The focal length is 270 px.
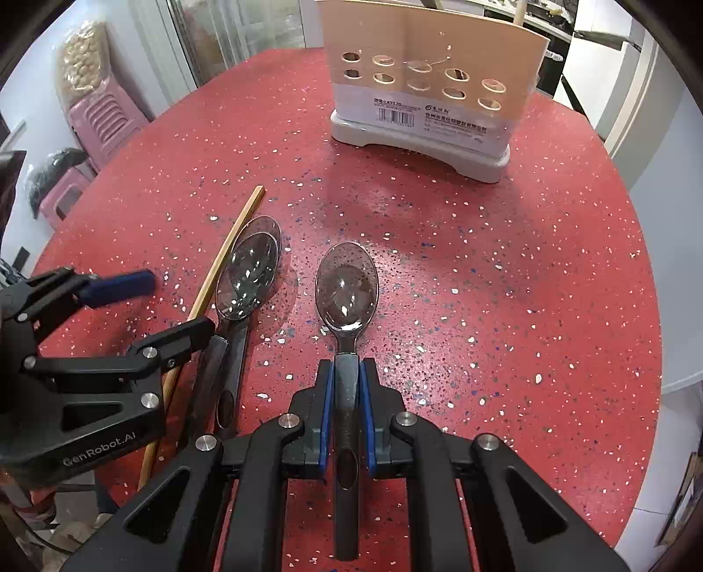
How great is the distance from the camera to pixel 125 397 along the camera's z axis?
0.214 feet

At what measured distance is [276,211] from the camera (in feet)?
0.577

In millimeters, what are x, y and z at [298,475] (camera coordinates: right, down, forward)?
(-13, 49, 64)

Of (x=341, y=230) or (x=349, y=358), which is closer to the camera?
(x=349, y=358)

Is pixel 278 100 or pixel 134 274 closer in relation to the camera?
pixel 134 274

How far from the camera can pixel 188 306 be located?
151mm

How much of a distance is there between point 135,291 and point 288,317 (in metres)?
0.108

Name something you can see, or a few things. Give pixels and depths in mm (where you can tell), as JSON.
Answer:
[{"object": "red speckled table", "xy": [505, 286], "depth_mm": 143}, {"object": "wooden chopstick", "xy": [220, 264]}, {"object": "beige utensil holder", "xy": [422, 97], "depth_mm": 138}, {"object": "steel spoon", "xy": [347, 286], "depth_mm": 135}]

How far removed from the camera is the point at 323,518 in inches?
3.91

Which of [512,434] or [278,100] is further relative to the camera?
[278,100]

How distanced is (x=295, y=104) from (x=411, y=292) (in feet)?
0.873

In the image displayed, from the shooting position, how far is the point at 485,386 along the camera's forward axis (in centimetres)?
12.1

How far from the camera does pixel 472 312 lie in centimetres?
13.8

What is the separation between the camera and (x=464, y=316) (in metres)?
0.137

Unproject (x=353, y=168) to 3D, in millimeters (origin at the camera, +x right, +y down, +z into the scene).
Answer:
(7, -101, 190)

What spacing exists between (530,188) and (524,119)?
173 mm

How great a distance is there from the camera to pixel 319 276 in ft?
0.460

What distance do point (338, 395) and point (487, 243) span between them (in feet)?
0.427
